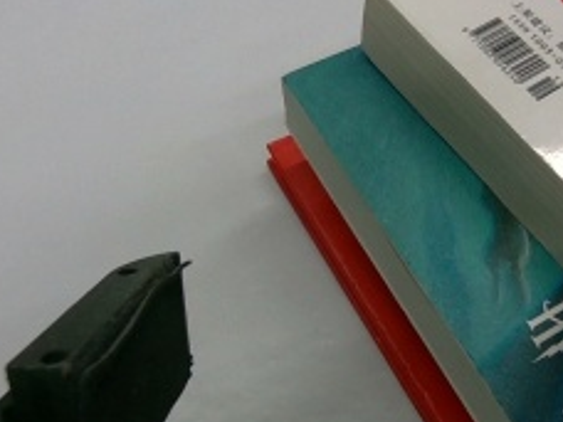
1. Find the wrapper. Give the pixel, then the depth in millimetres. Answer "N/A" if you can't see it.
N/A
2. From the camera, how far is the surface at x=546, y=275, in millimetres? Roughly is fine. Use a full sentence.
From the look of it, the surface at x=546, y=275 is 103 millimetres from the camera.
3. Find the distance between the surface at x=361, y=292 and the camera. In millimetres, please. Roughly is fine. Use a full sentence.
In this image, the depth of the surface at x=361, y=292 is roughly 143 millimetres.
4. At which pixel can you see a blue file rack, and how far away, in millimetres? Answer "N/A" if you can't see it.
N/A
